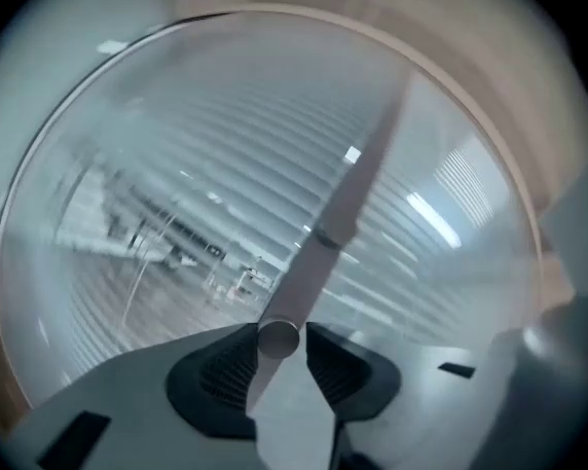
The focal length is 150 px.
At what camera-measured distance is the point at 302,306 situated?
0.385ft

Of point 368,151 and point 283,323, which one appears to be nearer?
point 283,323

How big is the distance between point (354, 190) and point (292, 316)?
13.0cm

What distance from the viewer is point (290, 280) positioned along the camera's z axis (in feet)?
0.397

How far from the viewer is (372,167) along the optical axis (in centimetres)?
16.2

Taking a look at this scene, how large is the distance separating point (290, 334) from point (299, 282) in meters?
0.041

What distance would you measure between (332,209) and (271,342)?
11.4 cm

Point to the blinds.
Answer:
(210, 147)

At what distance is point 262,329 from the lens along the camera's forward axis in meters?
0.094

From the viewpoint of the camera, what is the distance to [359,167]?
0.158 metres

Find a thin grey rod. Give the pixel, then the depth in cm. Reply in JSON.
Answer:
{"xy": [337, 213], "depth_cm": 12.6}

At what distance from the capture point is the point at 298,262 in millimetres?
126

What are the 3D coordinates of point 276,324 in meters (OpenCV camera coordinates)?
(-0.012, 0.061, 0.095)

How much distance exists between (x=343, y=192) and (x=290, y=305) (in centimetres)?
11.4

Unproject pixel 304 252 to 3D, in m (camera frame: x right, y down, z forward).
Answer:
(0.009, 0.015, 0.129)

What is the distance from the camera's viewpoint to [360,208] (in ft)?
0.478

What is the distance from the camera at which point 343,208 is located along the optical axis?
141 mm
